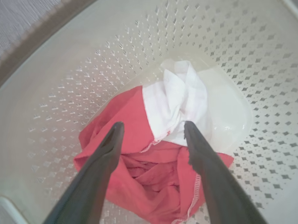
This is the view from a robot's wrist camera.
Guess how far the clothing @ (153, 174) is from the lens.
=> 20.4 centimetres.
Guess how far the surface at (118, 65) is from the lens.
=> 18.2 centimetres.
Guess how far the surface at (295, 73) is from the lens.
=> 13.8 centimetres.
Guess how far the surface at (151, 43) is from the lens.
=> 18.6 centimetres.
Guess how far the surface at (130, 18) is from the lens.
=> 14.2 centimetres.
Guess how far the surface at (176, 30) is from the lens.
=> 18.8 centimetres.
